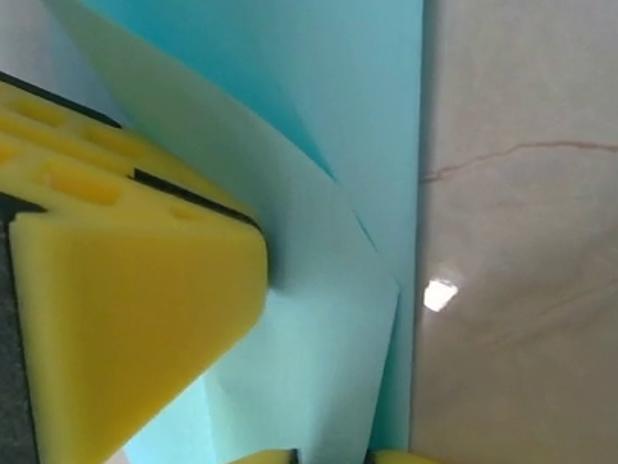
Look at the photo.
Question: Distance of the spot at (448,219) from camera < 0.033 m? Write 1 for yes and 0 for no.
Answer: 0

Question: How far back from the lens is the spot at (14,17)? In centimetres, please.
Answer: The spot at (14,17) sits about 13.7 cm away.

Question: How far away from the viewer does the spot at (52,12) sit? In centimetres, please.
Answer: Roughly 12.5 cm.

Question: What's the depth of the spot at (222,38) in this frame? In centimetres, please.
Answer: Around 9.1 cm.

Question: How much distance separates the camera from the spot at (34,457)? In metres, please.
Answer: 0.068 m from the camera.

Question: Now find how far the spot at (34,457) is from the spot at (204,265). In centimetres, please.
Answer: They're about 3.0 cm apart.

